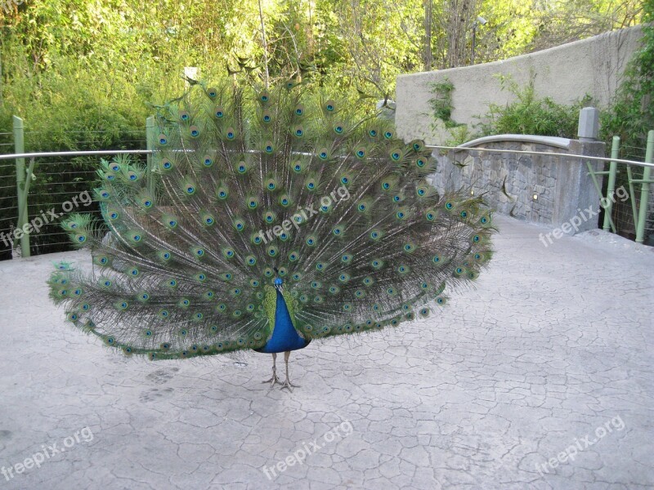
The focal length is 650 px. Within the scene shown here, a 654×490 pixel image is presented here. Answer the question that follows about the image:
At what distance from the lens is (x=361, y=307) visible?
446 cm

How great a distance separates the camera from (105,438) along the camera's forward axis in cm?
398

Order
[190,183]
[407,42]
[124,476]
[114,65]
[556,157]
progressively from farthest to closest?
[407,42] > [114,65] > [556,157] > [190,183] > [124,476]

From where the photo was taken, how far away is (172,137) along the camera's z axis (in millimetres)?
4441

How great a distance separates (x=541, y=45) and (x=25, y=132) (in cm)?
1332

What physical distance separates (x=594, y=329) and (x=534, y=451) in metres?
2.29

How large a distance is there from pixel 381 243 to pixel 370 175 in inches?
19.6

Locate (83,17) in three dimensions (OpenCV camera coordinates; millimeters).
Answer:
(-5070, -4747, 13641)

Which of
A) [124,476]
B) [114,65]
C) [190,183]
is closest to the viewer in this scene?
[124,476]

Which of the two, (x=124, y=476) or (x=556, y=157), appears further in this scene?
(x=556, y=157)

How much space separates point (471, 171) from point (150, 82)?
239 inches

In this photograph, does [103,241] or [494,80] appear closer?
[103,241]

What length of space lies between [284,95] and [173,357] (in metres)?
1.90

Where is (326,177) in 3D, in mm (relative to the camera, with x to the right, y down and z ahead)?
(-3, -465, 4516)

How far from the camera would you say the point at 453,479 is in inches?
141

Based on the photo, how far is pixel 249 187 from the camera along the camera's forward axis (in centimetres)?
435

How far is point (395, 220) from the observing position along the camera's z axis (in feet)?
14.8

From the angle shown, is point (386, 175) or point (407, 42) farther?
point (407, 42)

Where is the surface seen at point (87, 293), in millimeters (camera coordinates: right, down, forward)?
(-1553, 315, 4234)

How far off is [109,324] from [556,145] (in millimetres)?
7331

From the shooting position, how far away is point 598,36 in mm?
10117

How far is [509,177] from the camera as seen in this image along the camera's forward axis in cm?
1119

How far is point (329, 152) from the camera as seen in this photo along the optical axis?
14.7 feet
